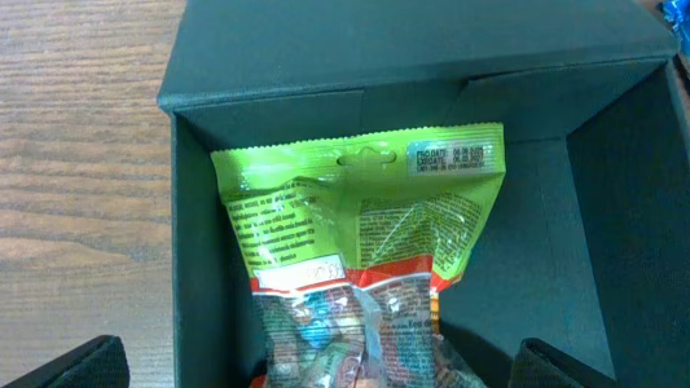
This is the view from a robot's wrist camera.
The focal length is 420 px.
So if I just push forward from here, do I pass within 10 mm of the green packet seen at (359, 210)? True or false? False.
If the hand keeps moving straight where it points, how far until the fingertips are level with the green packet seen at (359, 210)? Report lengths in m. ~0.102 m.
